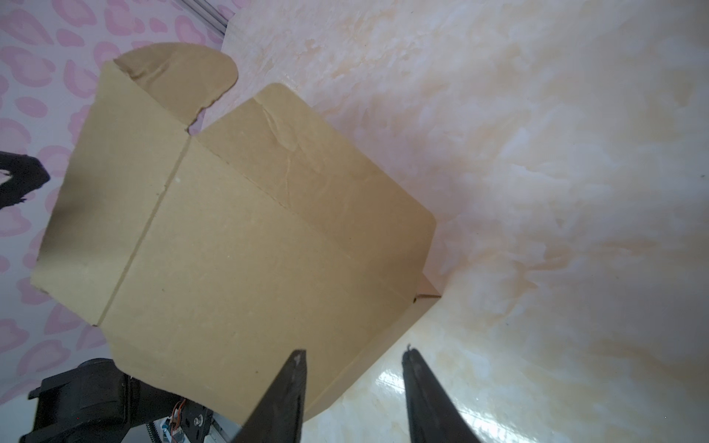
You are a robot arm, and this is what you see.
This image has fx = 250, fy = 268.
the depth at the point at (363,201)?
14.4cm.
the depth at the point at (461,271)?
18.9cm.
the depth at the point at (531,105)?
18.2cm.
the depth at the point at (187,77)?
12.8cm.
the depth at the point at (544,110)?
17.7cm.
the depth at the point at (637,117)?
14.7cm.
